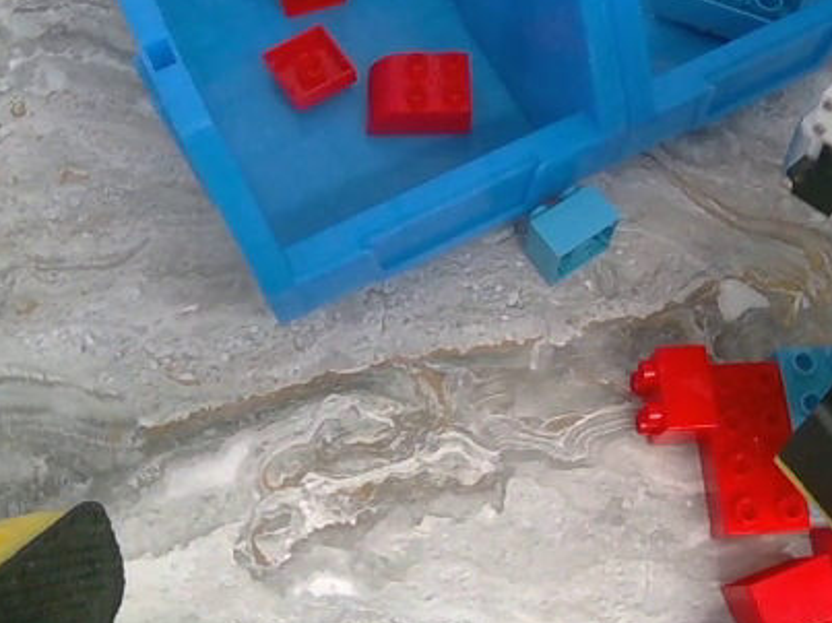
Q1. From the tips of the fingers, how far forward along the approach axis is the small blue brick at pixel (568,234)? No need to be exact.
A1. about 23 centimeters

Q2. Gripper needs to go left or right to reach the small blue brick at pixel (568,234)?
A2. right

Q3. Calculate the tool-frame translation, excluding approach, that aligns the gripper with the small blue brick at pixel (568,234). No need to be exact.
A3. 3 centimeters right, 6 centimeters down

